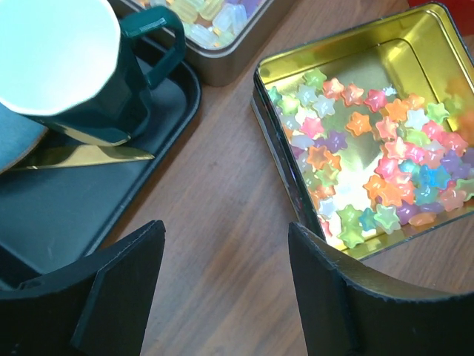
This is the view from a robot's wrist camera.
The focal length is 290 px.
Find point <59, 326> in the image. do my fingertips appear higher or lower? higher
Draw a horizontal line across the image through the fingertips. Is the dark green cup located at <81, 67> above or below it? above
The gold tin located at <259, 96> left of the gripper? no
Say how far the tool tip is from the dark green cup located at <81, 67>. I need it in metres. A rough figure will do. approx. 0.12m
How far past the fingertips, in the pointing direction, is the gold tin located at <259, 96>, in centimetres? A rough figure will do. approx. 13cm
